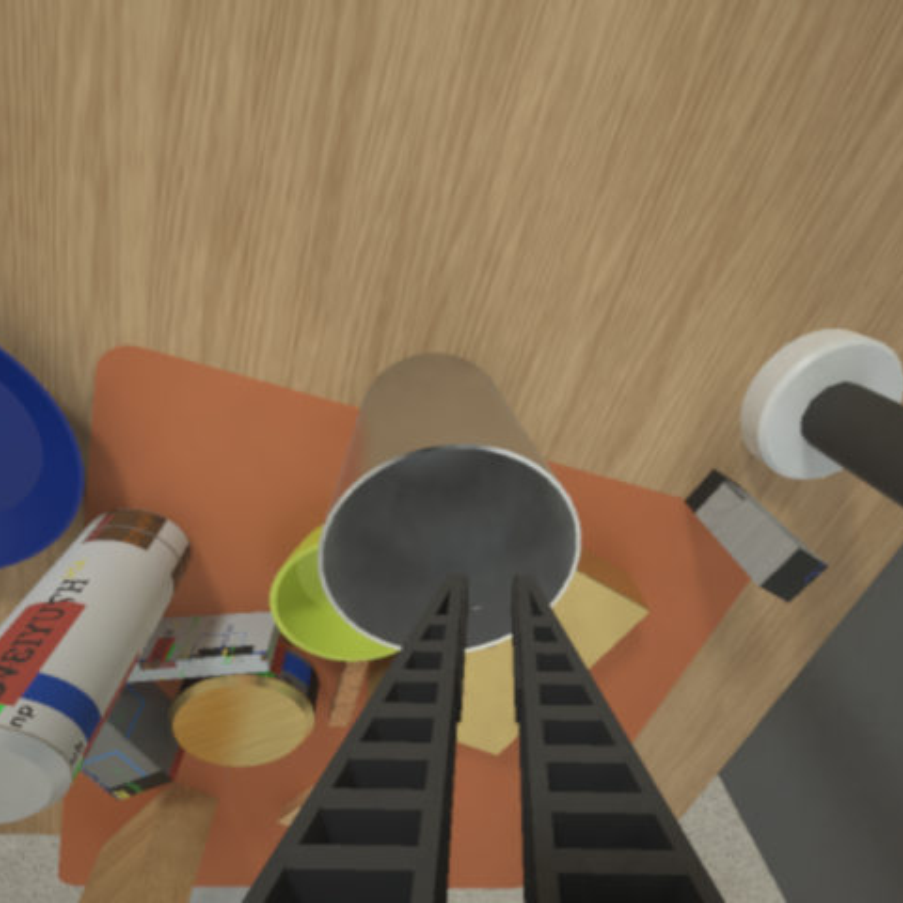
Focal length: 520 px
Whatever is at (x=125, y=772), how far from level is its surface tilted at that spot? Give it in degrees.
0 degrees
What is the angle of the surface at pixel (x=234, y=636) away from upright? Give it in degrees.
0 degrees
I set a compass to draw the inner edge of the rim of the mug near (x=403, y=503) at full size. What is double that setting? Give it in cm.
9.0 cm
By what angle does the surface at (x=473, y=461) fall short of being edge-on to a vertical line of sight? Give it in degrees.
90 degrees
